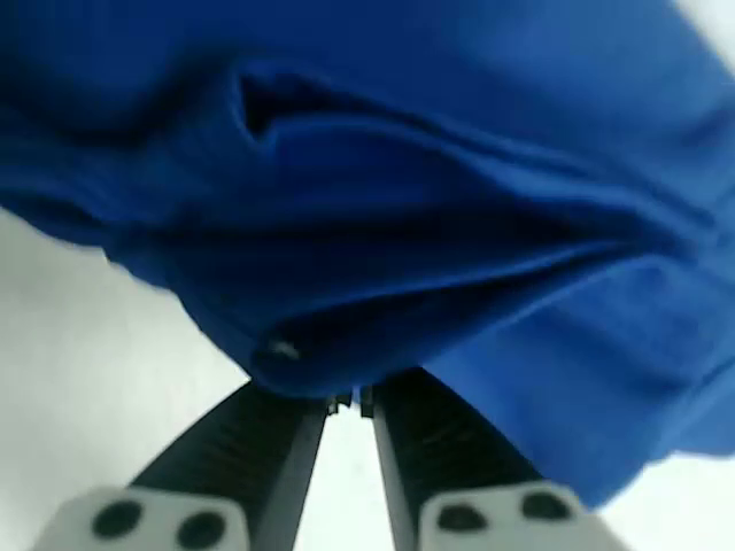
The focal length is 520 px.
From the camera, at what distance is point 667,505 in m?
0.169

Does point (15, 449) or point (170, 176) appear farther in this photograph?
point (15, 449)

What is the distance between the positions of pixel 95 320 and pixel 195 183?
60 millimetres

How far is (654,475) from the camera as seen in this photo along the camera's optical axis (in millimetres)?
163

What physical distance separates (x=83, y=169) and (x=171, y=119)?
2.4 cm

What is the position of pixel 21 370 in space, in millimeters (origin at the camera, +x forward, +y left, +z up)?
(160, 110, -29)

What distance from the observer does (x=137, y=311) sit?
0.484ft

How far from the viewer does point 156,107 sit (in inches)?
4.59

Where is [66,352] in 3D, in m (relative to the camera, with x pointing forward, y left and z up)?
(0.156, 0.094, -0.023)

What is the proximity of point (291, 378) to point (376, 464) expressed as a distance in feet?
0.229

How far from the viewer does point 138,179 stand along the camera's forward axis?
119mm

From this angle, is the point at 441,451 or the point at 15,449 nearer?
the point at 441,451

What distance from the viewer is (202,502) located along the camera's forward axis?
7.3 cm

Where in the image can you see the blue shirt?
(403,219)

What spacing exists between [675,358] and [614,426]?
0.025 metres

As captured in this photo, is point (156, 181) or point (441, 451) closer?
point (441, 451)

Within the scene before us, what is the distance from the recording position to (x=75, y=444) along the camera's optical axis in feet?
0.566

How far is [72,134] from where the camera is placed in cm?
12.0
